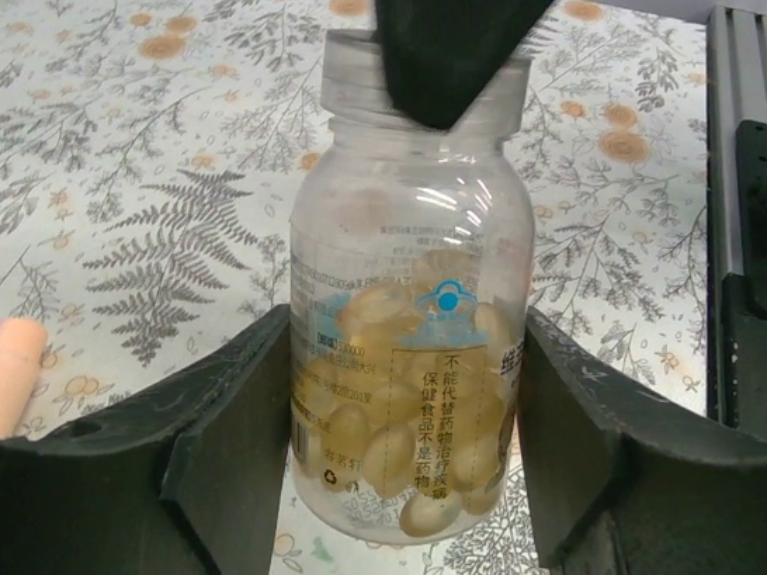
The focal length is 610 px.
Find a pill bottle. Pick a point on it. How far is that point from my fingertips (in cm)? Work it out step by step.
Where the fingertips would meet: at (404, 320), depth: about 14.9 cm
Pill bottle: at (412, 253), depth: about 10.5 cm
Ahead = object depth - fingertip depth = 10.5 - 14.9 = -4.4 cm
Right of the fingertips: about 0.2 cm
Down from the fingertips: about -1.7 cm
Total distance = sqrt(ahead^2 + right^2 + down^2) = sqrt((-4.4)^2 + 0.2^2 + (-1.7)^2) = 4.7 cm
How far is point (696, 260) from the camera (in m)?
0.400
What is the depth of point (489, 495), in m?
0.127
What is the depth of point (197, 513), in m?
0.075
